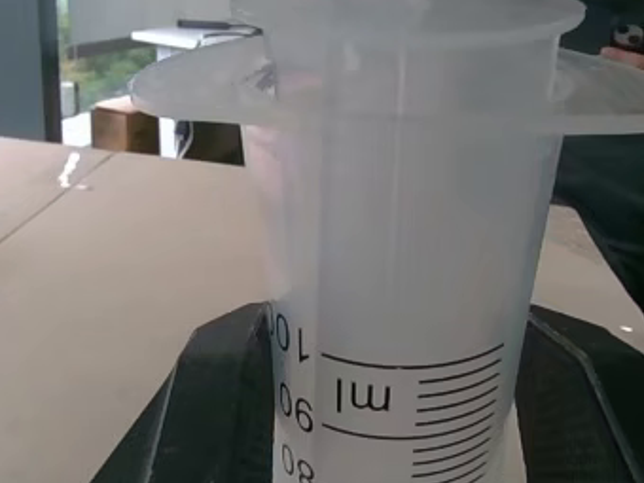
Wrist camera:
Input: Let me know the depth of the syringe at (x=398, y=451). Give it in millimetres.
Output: 86
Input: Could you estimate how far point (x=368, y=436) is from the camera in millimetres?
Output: 85
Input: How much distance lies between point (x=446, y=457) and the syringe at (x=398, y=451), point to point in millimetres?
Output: 6
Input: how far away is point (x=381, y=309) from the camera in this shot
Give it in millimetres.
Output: 80
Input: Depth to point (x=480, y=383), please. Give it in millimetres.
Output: 85
